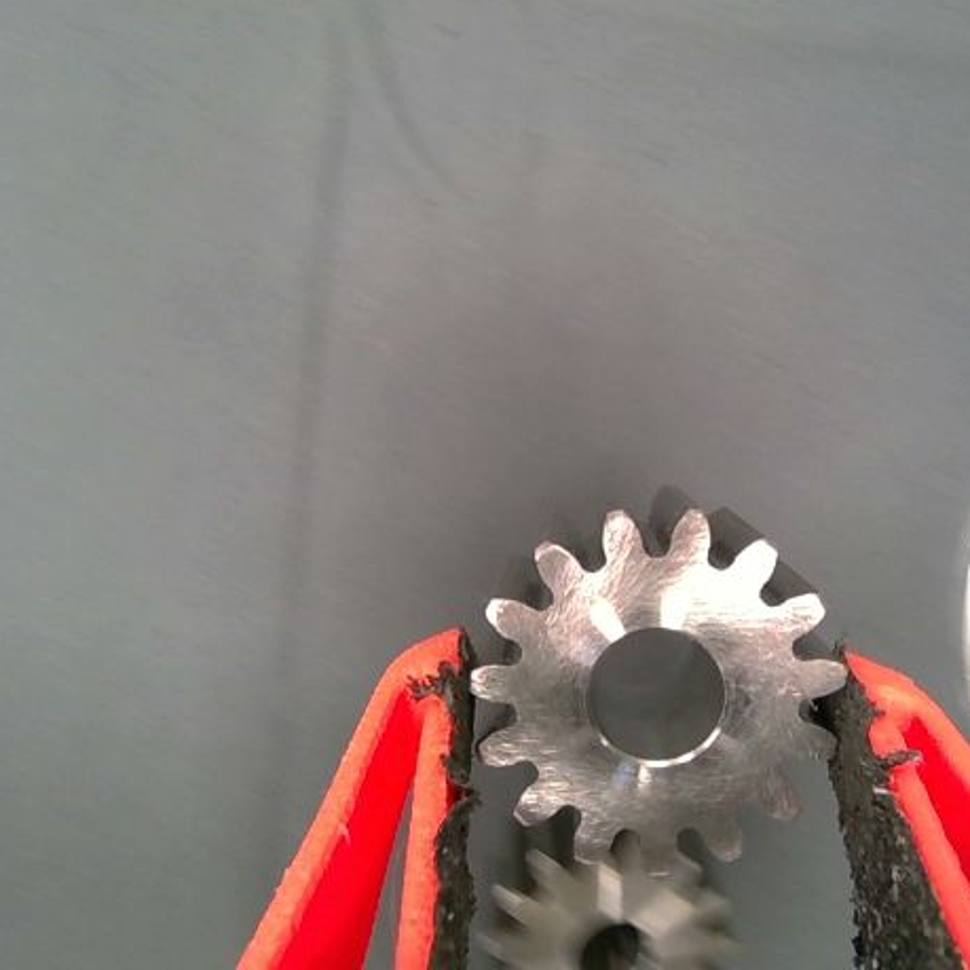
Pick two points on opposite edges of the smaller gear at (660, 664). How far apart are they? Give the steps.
Real size ≈ 3.6 cm
Edge pixels: (629, 828), (689, 511)
Apparent size = √((689 - 629)² + (828 - 511)²) = 323 px
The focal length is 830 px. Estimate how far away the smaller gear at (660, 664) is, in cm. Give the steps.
Distance from the camera = focal length · real size / apparent size = 830 · 3.6 / 323 = 9.3 cm
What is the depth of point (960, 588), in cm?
19.7
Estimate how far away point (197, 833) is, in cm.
19.1
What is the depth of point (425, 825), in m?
0.069
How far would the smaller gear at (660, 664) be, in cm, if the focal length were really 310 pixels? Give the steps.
Distance from the camera = focal length · real size / apparent size = 310 · 3.6 / 323 = 3.5 cm
